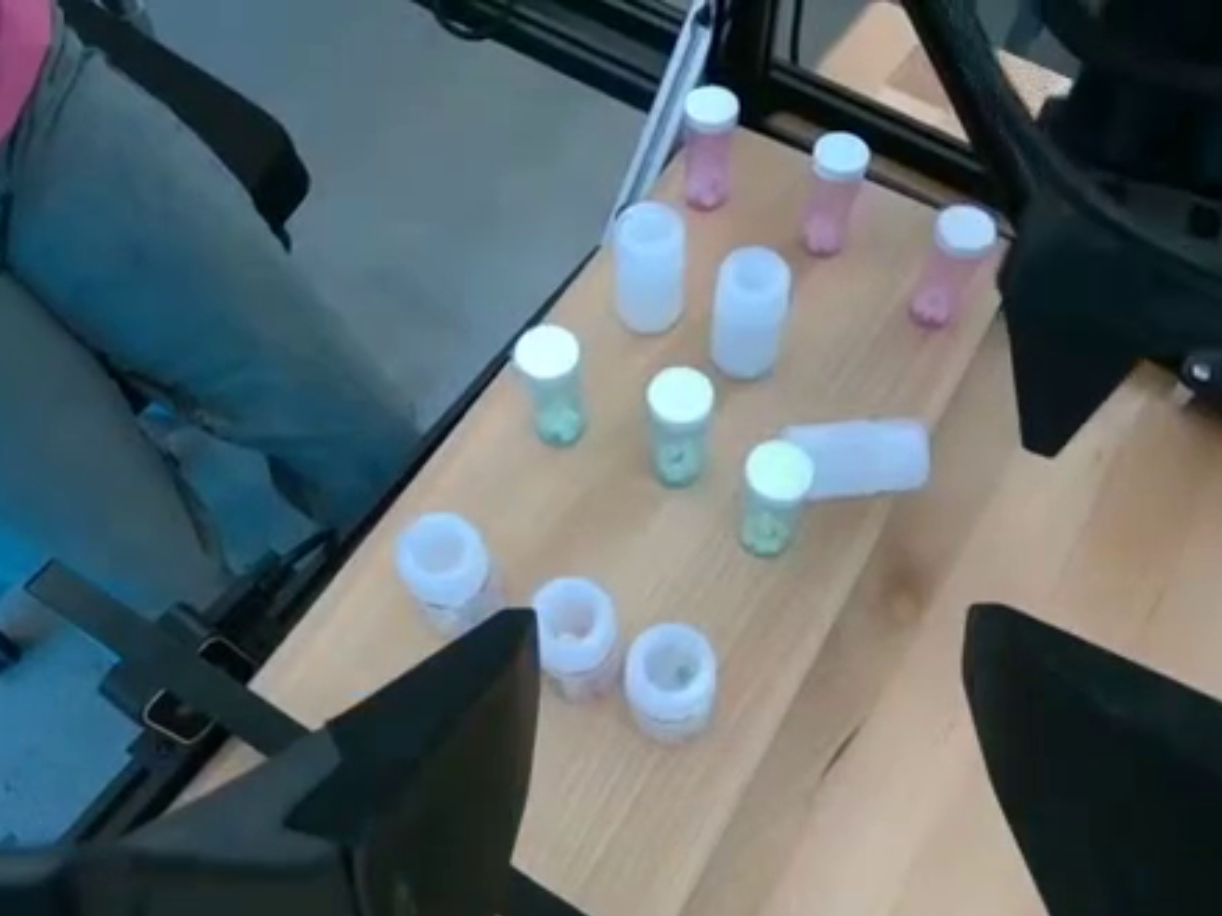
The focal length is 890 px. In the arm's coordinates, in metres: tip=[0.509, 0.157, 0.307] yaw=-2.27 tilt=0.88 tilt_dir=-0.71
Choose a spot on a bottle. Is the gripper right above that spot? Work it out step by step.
Bottle: pixel (839, 154)
Going straight down, the gripper lands at: (711, 908)
Offset right in the picture ≈ 0.061 m
Offset up in the picture ≈ 0.323 m
Picture right, in the arm's axes = (cos(yaw), sin(yaw)) = (cos(-2.27), sin(-2.27)) = (-0.644, -0.765)
Picture up, in the arm's axes = (-sin(yaw), cos(yaw)) = (0.765, -0.644)
Move = offset right × picture right + offset up × picture up = 0.061 × (-0.644, -0.765) + 0.323 × (0.765, -0.644) = (0.208, -0.255) m
Target = tip + move = (0.509, 0.157) + (0.208, -0.255) = (0.717, -0.098) m
Distance to move = √(0.208² + (-0.255)²) = 0.329 m
Lined up (within 0.02 m)? 0.329 ≥ 0.02, so no
